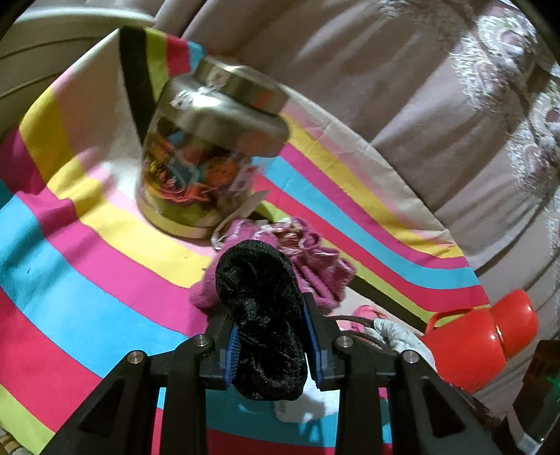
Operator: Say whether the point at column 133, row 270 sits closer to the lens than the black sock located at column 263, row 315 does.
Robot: no
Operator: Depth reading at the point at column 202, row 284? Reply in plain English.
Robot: The point at column 202, row 284 sits about 15.9 cm away.
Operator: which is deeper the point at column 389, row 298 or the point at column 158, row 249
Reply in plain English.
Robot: The point at column 389, row 298 is farther.
